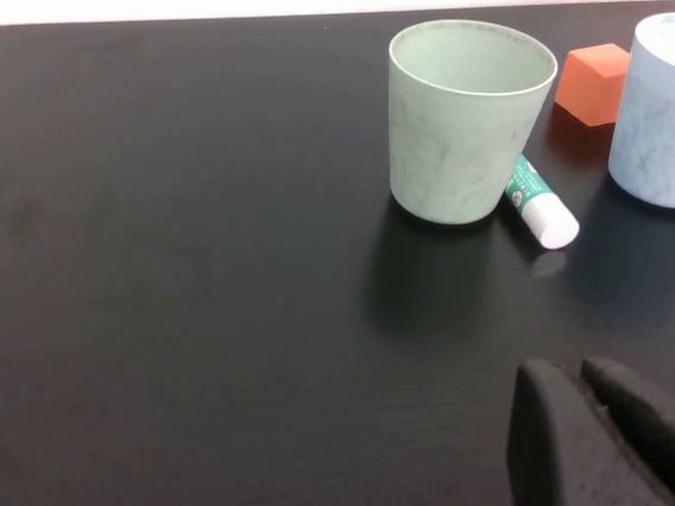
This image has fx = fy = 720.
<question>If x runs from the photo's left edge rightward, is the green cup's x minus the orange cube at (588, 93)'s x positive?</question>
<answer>No.</answer>
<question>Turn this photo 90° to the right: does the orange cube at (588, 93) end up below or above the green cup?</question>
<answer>Below.</answer>
